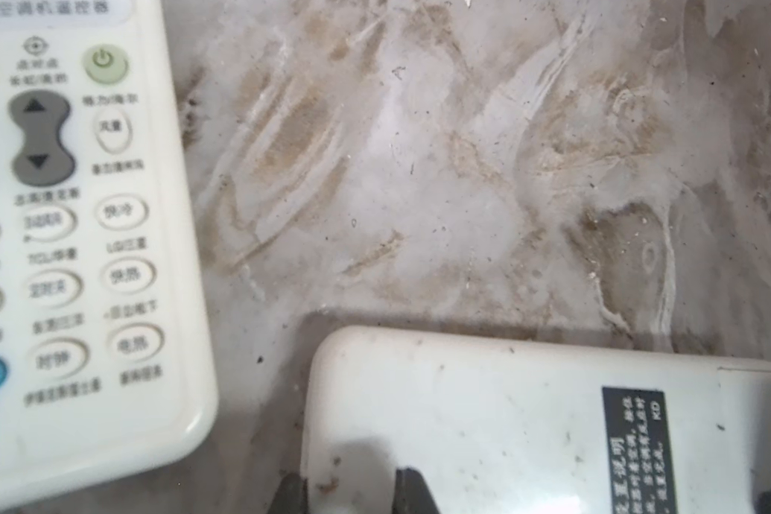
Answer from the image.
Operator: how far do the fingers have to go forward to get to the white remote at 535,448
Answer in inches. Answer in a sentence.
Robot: The forward offset of the white remote at 535,448 from the gripper's fingertips along the tool axis is 0.5 in.
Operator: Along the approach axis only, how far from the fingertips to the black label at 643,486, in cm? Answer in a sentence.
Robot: The along-axis distance from the fingertips to the black label at 643,486 works out to 1.2 cm.
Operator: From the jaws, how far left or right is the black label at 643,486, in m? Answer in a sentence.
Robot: The left-right offset of the black label at 643,486 with respect to the end effector is 0.066 m to the right.
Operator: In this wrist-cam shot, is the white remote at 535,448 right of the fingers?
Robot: Yes.
